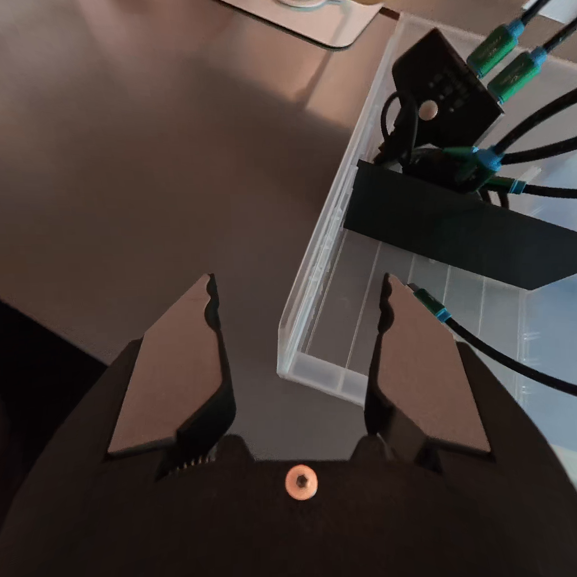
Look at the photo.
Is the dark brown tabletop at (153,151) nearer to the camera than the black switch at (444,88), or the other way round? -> The black switch is in front.
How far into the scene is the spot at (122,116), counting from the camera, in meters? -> Estimated at 0.306 m.
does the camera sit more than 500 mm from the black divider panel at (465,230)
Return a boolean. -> False
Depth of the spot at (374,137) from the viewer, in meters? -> Looks like 0.289 m.
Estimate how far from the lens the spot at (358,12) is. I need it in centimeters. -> Roughly 40.0 cm from the viewpoint.
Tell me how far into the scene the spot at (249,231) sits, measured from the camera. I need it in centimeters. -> It's about 25.7 cm away.
